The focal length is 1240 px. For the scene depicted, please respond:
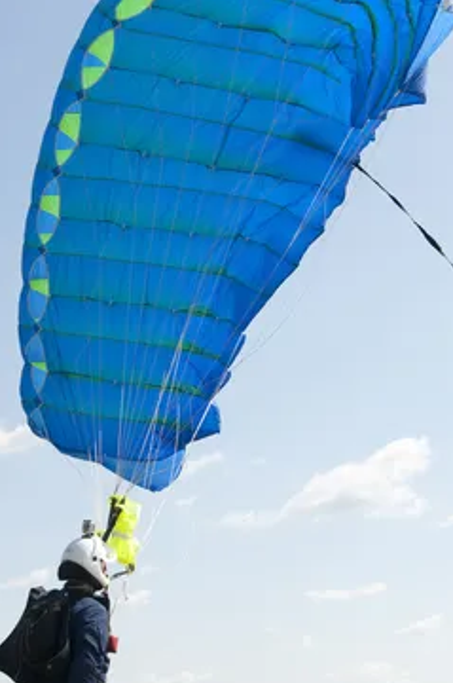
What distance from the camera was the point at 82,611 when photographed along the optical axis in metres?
7.73

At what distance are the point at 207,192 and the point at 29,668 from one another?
5597mm

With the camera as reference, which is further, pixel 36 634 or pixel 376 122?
pixel 376 122

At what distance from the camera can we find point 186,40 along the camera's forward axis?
11.8 m

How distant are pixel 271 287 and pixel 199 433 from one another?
5.45 feet

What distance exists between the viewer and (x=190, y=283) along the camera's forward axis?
11927 millimetres

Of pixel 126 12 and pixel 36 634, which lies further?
pixel 126 12

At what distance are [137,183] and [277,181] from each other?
53.8 inches

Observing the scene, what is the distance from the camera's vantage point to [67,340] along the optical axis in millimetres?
12169

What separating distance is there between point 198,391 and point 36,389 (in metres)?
1.65

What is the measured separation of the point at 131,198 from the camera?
468 inches

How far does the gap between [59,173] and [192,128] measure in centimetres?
139

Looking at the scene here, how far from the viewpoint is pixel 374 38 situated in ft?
38.2

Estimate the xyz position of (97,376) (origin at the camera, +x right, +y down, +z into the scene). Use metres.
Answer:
(-1.28, 0.35, 12.27)

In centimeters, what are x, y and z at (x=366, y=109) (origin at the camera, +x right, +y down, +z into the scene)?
(136, -225, 1201)

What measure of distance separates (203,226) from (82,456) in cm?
261

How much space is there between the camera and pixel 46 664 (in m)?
7.59

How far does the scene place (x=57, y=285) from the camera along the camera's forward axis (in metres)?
12.1

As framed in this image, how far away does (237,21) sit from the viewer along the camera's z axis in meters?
11.7

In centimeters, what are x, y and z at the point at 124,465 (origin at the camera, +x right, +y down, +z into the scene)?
(-98, 119, 1183)
